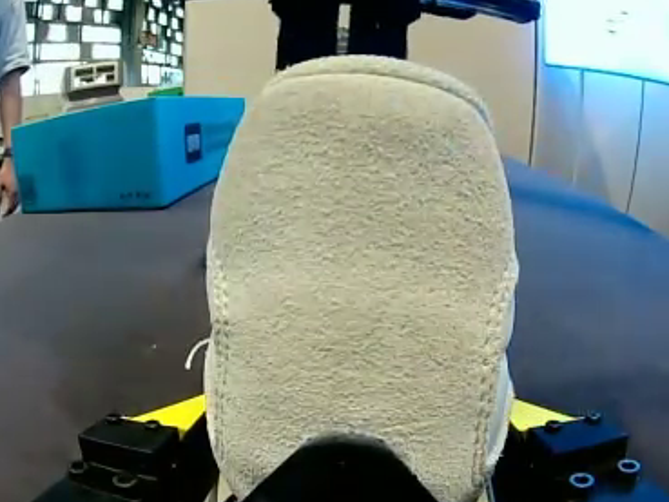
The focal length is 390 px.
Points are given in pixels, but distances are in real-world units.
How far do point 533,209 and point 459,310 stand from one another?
442 mm

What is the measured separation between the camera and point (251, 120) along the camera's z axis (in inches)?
3.20

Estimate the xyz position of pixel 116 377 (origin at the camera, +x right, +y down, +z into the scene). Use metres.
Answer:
(-0.109, 0.063, 0.162)

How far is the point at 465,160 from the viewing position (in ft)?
0.252

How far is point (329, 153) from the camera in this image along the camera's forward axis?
0.078 meters

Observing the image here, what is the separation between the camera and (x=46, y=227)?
1.297 feet

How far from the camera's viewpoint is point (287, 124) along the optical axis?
0.078 meters

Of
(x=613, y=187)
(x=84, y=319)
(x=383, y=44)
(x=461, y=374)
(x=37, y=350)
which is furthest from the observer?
(x=613, y=187)

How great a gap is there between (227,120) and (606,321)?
2.119 feet

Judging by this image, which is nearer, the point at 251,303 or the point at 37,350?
the point at 251,303

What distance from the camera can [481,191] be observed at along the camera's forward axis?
0.077 metres

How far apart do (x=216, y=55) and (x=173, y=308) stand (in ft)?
8.975

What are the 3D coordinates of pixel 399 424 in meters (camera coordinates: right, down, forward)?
(0.014, 0.037, 0.075)

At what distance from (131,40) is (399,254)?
6714 millimetres

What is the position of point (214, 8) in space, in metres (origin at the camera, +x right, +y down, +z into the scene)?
(-0.895, -1.761, 2.292)

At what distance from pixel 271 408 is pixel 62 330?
0.197 m

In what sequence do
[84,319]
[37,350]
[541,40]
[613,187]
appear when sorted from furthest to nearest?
1. [613,187]
2. [541,40]
3. [84,319]
4. [37,350]

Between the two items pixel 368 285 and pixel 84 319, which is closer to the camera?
pixel 368 285

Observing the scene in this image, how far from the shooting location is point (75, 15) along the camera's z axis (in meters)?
4.038

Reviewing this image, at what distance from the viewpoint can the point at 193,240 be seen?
34.4 cm

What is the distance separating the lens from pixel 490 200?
3.05 inches

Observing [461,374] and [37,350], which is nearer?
[461,374]

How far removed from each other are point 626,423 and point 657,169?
266.7cm
